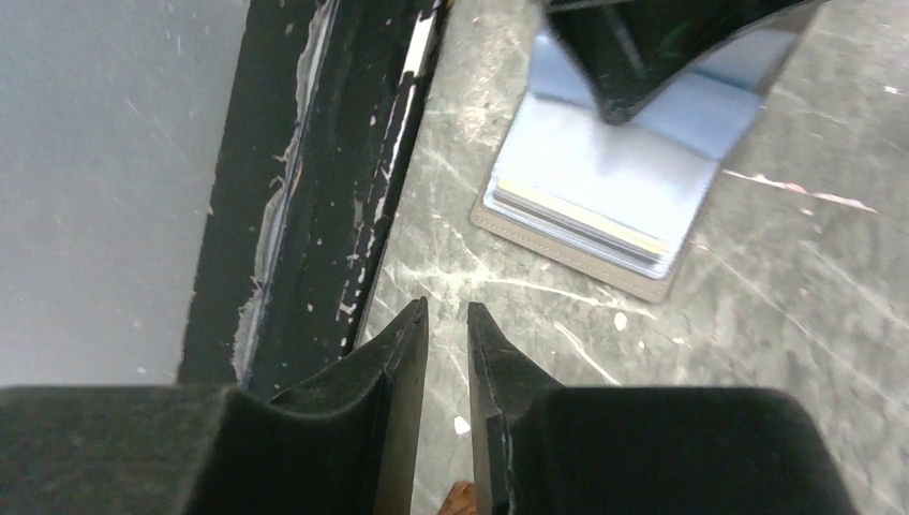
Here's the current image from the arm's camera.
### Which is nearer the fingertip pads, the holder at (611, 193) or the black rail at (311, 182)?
the holder

